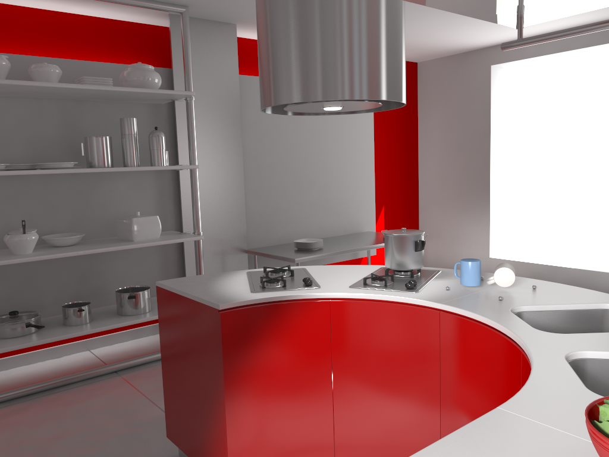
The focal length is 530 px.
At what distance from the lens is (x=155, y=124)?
13.5 feet

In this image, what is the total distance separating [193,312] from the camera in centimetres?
223

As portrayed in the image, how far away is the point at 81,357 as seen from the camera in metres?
4.06

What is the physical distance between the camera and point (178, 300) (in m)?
2.33

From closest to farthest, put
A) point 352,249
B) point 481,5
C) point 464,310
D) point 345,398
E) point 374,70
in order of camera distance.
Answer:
point 481,5
point 464,310
point 374,70
point 345,398
point 352,249

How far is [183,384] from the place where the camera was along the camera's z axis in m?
2.38

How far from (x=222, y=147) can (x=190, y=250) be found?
0.90m

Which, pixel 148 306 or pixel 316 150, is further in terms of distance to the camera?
pixel 316 150

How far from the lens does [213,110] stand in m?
4.35

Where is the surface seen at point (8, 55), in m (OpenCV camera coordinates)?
(-1.95, -1.14, 3.47)

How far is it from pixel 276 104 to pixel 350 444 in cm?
146

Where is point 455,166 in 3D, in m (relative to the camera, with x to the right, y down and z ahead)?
(1.77, -0.73, 6.18)

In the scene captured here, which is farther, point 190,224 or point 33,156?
point 190,224

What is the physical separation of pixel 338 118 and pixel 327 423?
364cm

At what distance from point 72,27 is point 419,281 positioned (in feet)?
10.9

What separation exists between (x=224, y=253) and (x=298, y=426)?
246 cm

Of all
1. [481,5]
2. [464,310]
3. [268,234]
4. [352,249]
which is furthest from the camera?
[268,234]

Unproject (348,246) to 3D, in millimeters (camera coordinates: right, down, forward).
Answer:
(384, 159, 4629)

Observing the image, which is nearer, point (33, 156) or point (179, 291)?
point (179, 291)

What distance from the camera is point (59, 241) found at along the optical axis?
3.44m

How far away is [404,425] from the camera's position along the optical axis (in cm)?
212

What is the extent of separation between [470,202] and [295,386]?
4.42 meters

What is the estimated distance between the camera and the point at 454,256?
20.7 ft
